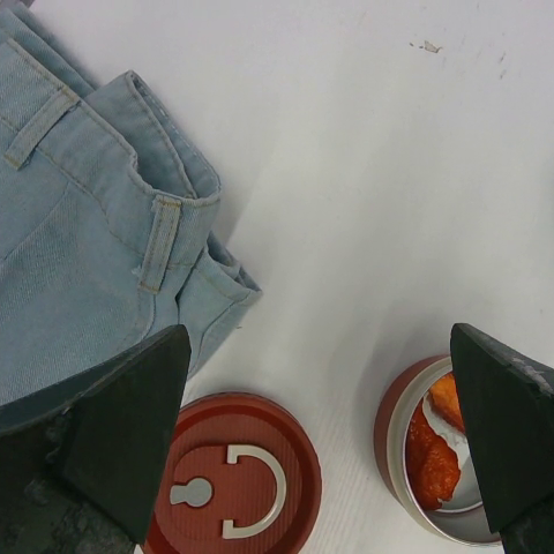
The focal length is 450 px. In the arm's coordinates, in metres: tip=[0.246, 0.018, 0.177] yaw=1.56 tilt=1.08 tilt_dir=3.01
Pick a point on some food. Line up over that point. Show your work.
Food: at (444, 395)
Spot straight below the gripper: (270, 348)
Offset right in the image ≈ 0.114 m
Offset up in the image ≈ -0.033 m
Image right, in the arm's axes = (cos(yaw), sin(yaw)) = (cos(1.56), sin(1.56)) = (0.011, 1.000)
Image up, in the arm's axes = (-sin(yaw), cos(yaw)) = (-1.000, 0.011)
Move = offset right × image right + offset up × image up = 0.114 × (0.011, 1.000) + (-0.033) × (-1.000, 0.011) = (0.034, 0.114) m
Goal = tip + move = (0.246, 0.018) + (0.034, 0.114) = (0.280, 0.132) m
Length of the move = √(0.034² + 0.114²) = 0.119 m
Lined up already (within 0.02 m)? 0.119 ≥ 0.02, so no
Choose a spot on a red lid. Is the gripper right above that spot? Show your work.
Red lid: at (241, 484)
Spot straight below the gripper: (270, 348)
Offset right in the image ≈ -0.018 m
Offset up in the image ≈ -0.082 m
Image right, in the arm's axes = (cos(yaw), sin(yaw)) = (cos(1.56), sin(1.56)) = (0.011, 1.000)
Image up, in the arm's axes = (-sin(yaw), cos(yaw)) = (-1.000, 0.011)
Move = offset right × image right + offset up × image up = -0.018 × (0.011, 1.000) + (-0.082) × (-1.000, 0.011) = (0.082, -0.019) m
Goal = tip + move = (0.246, 0.018) + (0.082, -0.019) = (0.328, -0.001) m
Length of the move = √(0.082² + (-0.019)²) = 0.084 m
Lined up (within 0.02 m)? 0.084 ≥ 0.02, so no
